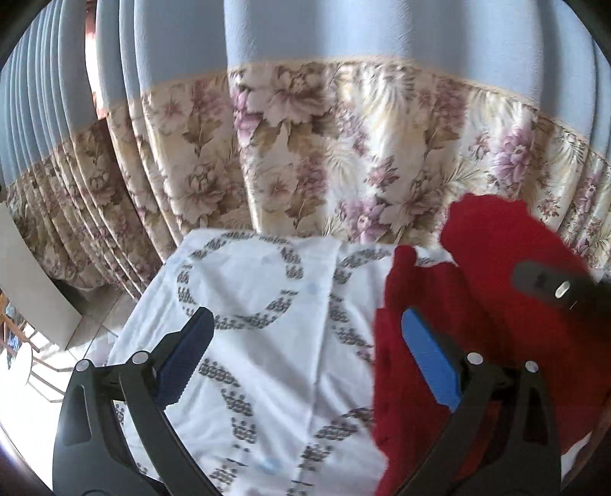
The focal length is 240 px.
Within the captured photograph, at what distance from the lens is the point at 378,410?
0.495 ft

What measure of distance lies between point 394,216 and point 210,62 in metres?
0.469

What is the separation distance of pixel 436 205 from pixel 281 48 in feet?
1.444

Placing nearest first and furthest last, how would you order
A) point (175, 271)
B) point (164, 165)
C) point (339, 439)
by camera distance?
point (339, 439) < point (175, 271) < point (164, 165)

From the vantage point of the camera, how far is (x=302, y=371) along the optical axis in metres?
0.195

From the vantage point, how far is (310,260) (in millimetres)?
303

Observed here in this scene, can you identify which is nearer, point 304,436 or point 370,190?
point 304,436

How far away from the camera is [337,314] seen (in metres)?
0.243

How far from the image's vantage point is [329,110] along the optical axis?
39.3 cm

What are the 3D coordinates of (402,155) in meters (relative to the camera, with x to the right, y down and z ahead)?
(0.154, -0.142, 0.332)

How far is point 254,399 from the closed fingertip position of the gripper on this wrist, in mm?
123

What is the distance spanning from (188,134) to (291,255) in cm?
34.3

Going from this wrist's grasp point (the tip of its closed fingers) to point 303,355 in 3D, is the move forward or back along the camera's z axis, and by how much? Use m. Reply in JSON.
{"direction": "forward", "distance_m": 0.078}

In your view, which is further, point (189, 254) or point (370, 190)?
point (370, 190)

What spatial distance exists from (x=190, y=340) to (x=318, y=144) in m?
0.444

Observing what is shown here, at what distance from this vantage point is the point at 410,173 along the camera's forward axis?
36.4 centimetres

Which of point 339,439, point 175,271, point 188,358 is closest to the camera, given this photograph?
point 188,358

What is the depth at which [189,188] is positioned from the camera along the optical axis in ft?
1.518

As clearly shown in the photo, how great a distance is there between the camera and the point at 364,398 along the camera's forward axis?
0.171 m

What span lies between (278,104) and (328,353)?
0.391 meters

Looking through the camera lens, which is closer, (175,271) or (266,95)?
(175,271)

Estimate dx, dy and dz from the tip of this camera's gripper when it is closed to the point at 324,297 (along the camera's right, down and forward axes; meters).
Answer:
(0.022, 0.024, 0.129)

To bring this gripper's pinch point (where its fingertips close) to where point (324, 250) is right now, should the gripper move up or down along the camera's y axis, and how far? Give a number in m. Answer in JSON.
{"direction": "up", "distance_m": 0.027}

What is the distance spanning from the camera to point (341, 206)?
0.494 meters

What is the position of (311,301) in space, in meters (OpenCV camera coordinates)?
(0.006, 0.063, 0.256)

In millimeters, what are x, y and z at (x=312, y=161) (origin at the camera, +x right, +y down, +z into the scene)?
(15, -175, 477)

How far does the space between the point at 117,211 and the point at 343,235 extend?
795 mm
